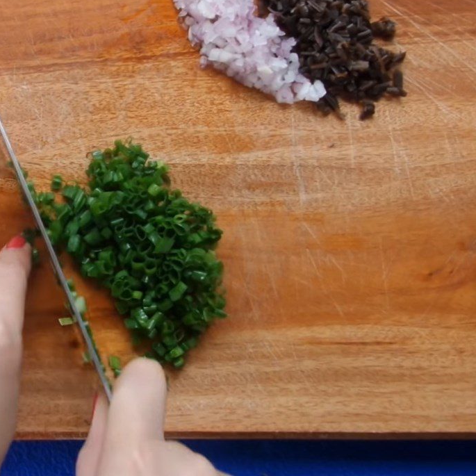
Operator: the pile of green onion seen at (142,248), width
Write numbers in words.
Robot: Five centimetres.
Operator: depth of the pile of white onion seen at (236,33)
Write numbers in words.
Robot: Forty-three centimetres.
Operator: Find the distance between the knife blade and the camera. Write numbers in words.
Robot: Forty centimetres.
